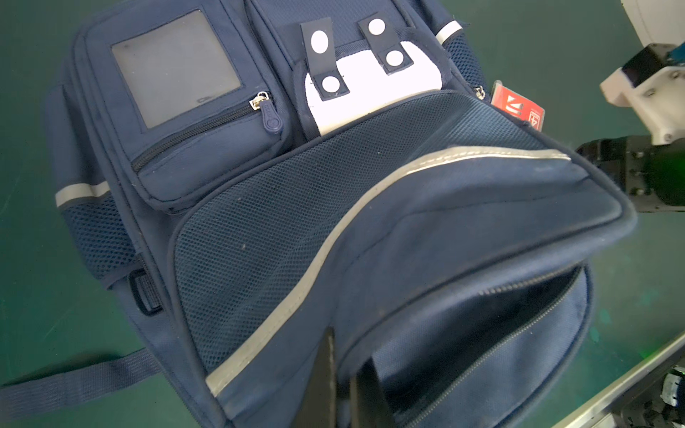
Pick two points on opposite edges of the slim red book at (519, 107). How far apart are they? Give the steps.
True span ≈ 8.6 cm
Opposite edges: (492, 90), (543, 122)
Span in the image = sqrt((543 - 492)^2 + (122 - 90)^2) = 60 px
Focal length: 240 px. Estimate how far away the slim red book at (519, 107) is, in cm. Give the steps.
Distance = focal length * true span / span in the image = 240 * 8.6 / 60 = 34.4 cm
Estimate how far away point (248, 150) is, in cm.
19.6
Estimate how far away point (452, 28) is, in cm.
25.3
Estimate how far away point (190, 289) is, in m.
0.14
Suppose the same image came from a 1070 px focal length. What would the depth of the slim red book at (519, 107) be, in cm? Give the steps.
Distance = focal length * true span / span in the image = 1070 * 8.6 / 60 = 153.4 cm
